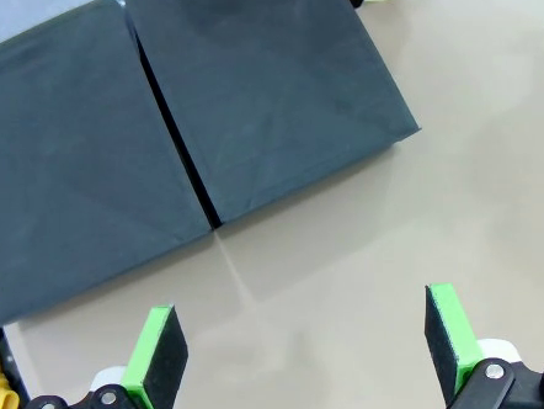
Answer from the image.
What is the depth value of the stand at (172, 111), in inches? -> Close to 15.1 inches.
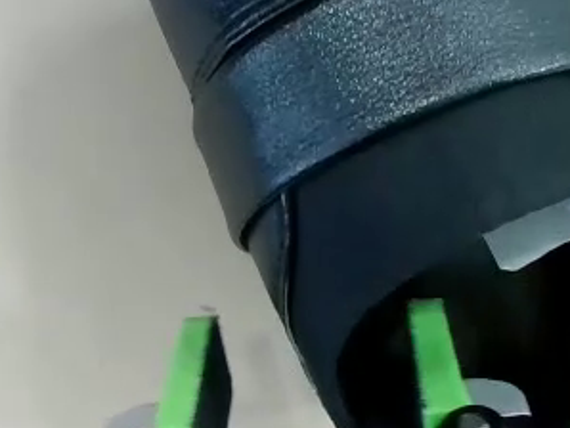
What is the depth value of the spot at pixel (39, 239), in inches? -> Close to 7.6 inches.
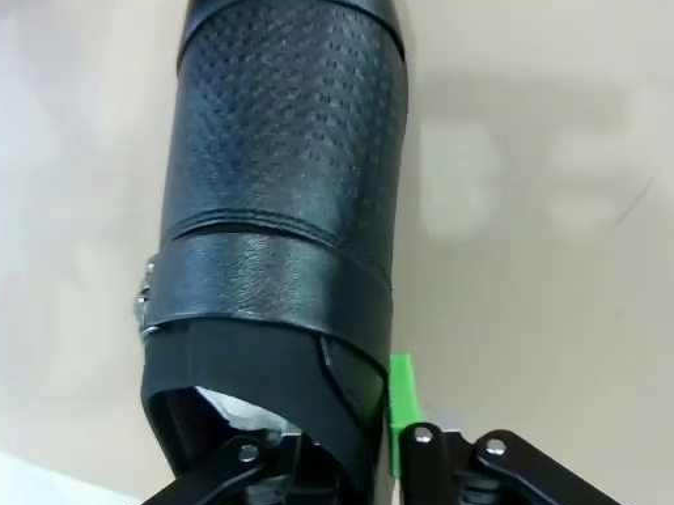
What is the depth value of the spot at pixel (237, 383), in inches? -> Close to 3.8 inches.
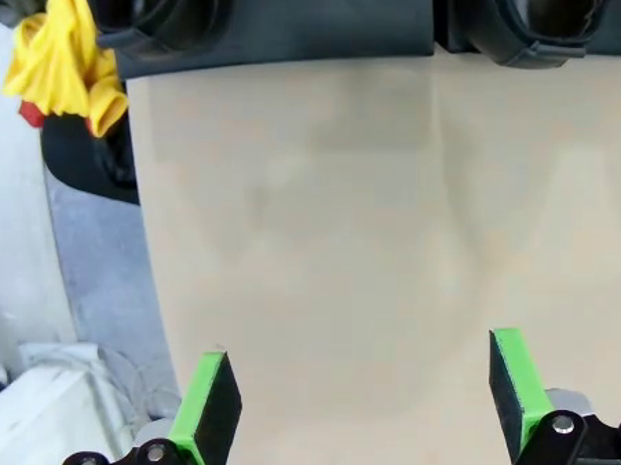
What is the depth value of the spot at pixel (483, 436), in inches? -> Close to 16.3 inches.
